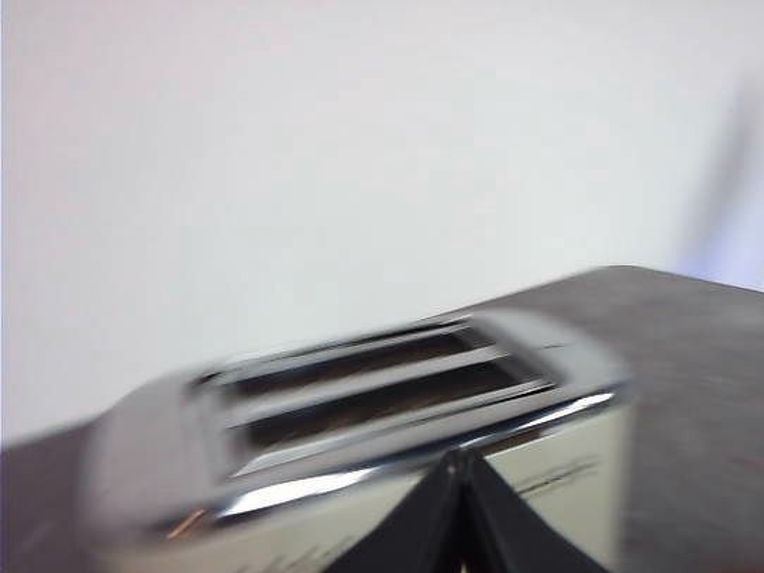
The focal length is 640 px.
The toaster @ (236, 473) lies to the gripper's left.
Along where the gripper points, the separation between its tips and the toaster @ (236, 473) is 9 cm.
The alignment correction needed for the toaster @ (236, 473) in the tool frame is 8 cm to the left and 6 cm down.
